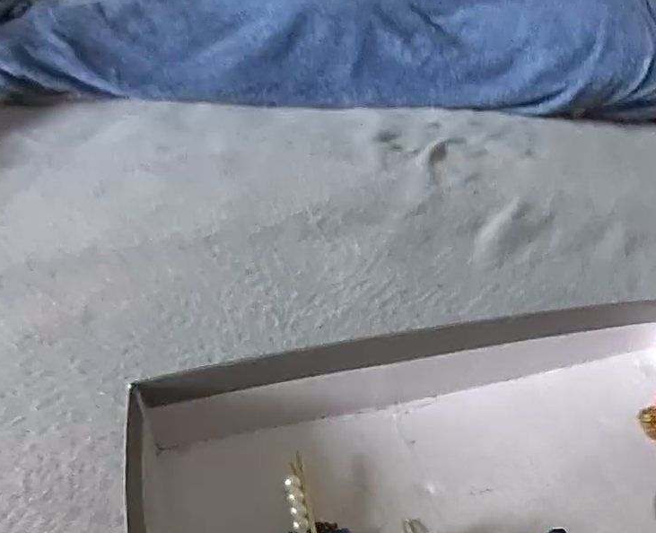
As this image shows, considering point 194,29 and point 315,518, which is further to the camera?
point 194,29

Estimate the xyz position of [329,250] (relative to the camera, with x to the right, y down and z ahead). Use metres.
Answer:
(0.001, -0.011, 0.369)

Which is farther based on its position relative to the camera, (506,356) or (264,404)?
(506,356)

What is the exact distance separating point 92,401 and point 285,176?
28.7cm

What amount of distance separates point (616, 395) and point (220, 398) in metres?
0.191

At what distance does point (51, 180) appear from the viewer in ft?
1.563

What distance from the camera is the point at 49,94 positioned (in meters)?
0.744

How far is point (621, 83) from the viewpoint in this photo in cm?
82.4

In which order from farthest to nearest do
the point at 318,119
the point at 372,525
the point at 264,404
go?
the point at 318,119
the point at 264,404
the point at 372,525

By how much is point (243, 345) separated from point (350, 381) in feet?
0.251

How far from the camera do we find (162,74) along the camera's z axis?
0.775 meters

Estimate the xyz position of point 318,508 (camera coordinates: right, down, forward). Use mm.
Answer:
(-4, 87, 186)

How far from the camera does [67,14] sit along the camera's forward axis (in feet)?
2.407

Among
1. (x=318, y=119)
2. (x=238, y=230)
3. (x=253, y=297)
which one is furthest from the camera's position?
(x=318, y=119)

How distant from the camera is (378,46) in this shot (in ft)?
2.672

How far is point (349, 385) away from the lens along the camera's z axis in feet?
0.731

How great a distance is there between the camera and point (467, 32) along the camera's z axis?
0.863 meters

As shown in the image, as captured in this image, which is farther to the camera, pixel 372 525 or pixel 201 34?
pixel 201 34

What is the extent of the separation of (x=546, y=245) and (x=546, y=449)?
0.751 ft

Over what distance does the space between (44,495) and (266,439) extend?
9.5 centimetres

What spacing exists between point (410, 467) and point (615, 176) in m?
0.539

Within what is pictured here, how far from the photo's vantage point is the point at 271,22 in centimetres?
79.0

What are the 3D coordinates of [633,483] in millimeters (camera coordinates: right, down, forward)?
(132, 87, 198)
